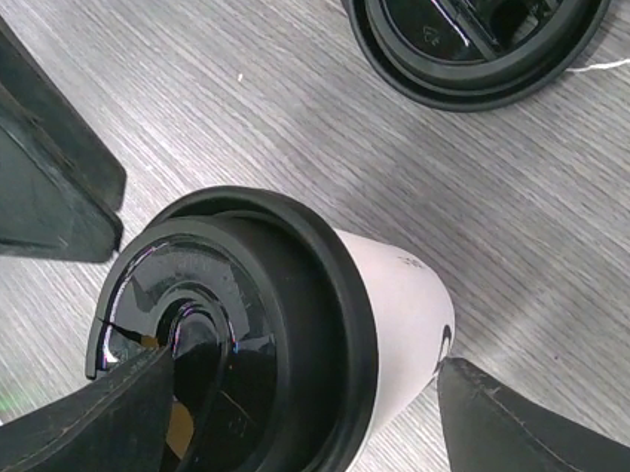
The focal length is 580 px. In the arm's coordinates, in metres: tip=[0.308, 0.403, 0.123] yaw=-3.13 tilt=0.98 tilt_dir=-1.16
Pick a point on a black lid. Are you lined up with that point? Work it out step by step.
Black lid: at (468, 27)
Spot straight below the gripper: (303, 372)
Offset right in the picture ≈ 0.025 m
Offset up in the picture ≈ 0.108 m
Picture right, in the arm's axes = (cos(yaw), sin(yaw)) = (cos(-3.13), sin(-3.13)) = (-1.000, -0.012)
Picture up, in the arm's axes = (-sin(yaw), cos(yaw)) = (0.012, -1.000)
Move = offset right * picture right + offset up * picture up = 0.025 * (-1.000, -0.012) + 0.108 * (0.012, -1.000) = (-0.024, -0.108) m
Target = tip + move = (0.308, 0.403) + (-0.024, -0.108) = (0.284, 0.295) m
Length of the move = sqrt((-0.024)^2 + (-0.108)^2) = 0.111 m
Lined up (within 0.02 m)? 0.111 >= 0.02, so no
